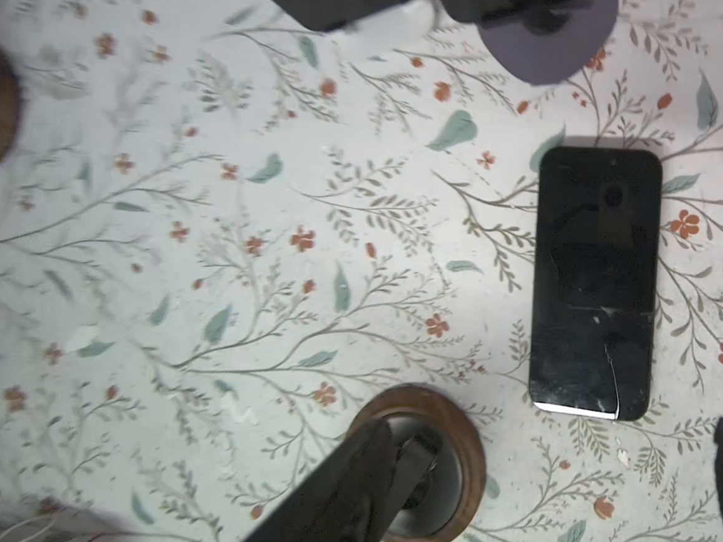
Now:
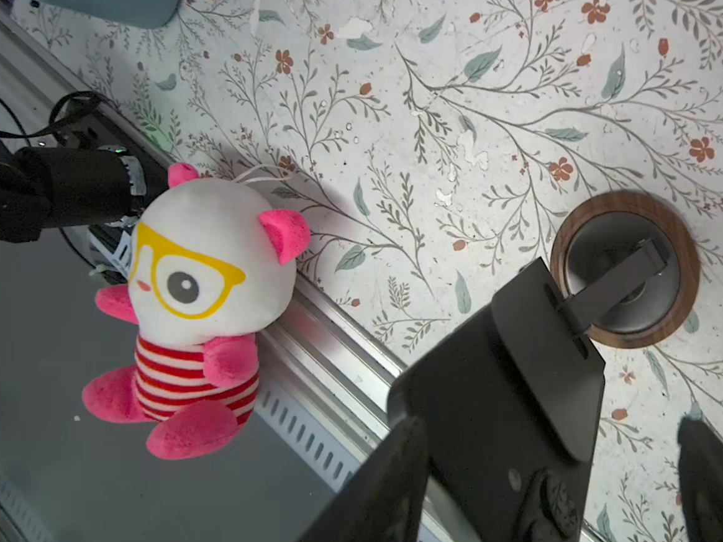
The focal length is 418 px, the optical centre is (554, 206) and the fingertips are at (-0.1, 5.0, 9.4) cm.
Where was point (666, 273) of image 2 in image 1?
[441, 459]
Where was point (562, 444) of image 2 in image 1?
out of view
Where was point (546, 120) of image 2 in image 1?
[295, 354]
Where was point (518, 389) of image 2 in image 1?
out of view
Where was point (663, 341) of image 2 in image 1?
[474, 519]
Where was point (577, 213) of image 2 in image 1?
[351, 432]
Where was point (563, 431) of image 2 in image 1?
out of view
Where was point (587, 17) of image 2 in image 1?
[297, 248]
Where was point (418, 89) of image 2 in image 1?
[165, 372]
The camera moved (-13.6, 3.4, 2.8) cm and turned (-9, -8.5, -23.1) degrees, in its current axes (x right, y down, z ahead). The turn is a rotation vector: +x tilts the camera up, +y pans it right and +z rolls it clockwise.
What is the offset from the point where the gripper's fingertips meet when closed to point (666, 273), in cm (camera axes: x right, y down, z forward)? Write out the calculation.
Match in image 1: (441, 459)
Lens distortion: small
With the camera's turn undone = (441, 459) rotated by (9, 8.5, 23.1) degrees = (442, 325)
Disparity in x = 442 - 666 = -224 px
Pixels from centre = 442 - 554 = -112 px
Depth = (focal length * move right - pixels from centre * move ahead) / disparity = (418 * (-13.6) - (-112) * 2.8) / (-224) = (-5684.8 - (-313.6)) / (-224) = -5371.2 / (-224) = 24.0 cm
Right of the camera ~ 6.4 cm
Down from the camera ~ 3.6 cm
Offset = (right, down, depth) - fingertips = (6.4, 3.6, 24.0) - (-0.1, 5.0, 9.4) = (6.5, -1.4, 14.6) cm
Between the fingers? no
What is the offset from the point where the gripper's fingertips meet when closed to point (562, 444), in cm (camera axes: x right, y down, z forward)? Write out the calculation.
Match in image 1: out of view, so can't triangulate
Depth ~ 14.4 cm
Right of the camera ~ 0.3 cm
Down from the camera ~ 7.7 cm
Offset = (right, down, depth) - fingertips = (0.3, 7.7, 14.4) - (-0.1, 5.0, 9.4) = (0.4, 2.7, 5.0) cm
Between the fingers? no
